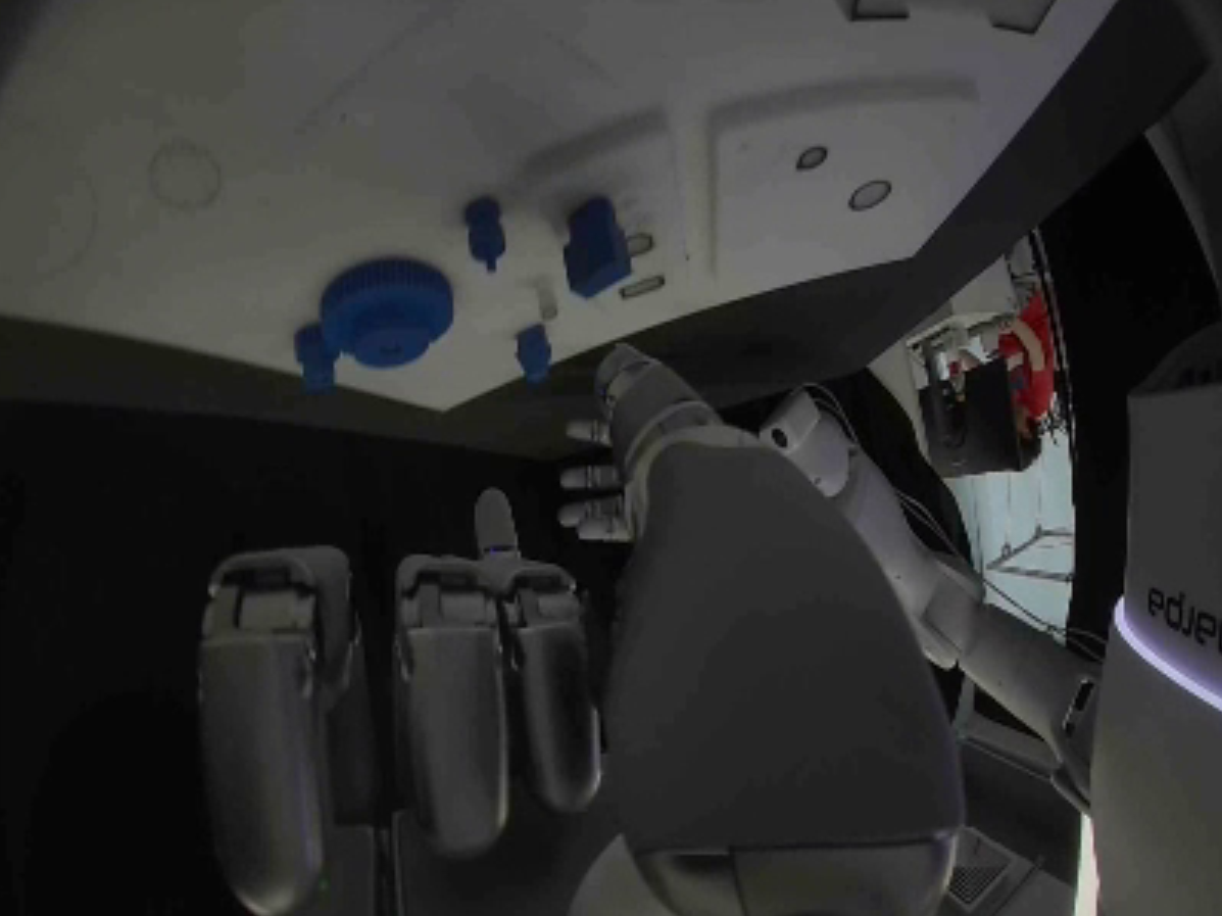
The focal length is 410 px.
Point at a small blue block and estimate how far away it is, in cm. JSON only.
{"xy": [595, 258], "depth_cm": 13.8}
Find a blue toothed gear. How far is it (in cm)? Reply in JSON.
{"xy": [390, 310], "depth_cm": 15.1}
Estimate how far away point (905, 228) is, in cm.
18.3
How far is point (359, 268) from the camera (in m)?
0.137
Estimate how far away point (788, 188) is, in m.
0.145
